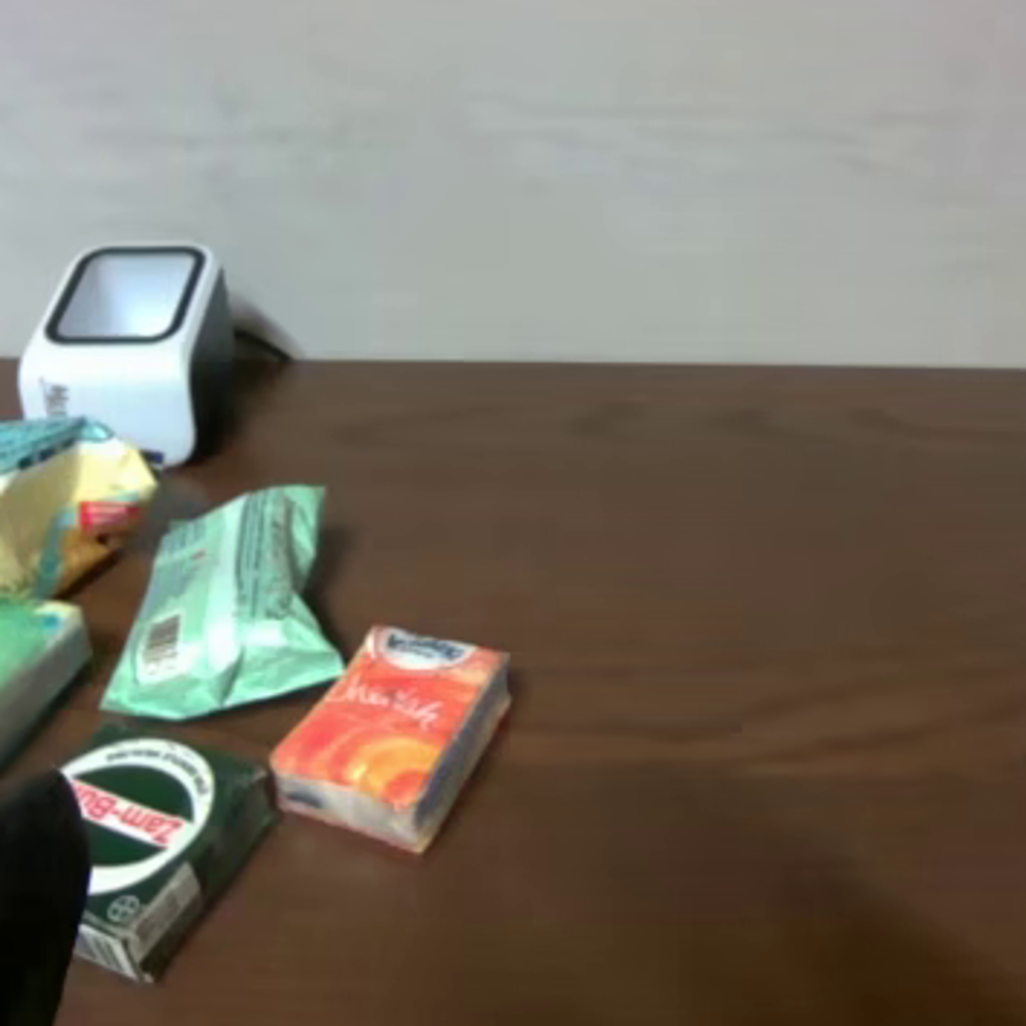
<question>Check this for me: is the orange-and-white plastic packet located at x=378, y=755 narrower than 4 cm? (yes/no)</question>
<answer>No</answer>
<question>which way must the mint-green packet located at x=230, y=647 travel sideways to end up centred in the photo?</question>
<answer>Right</answer>
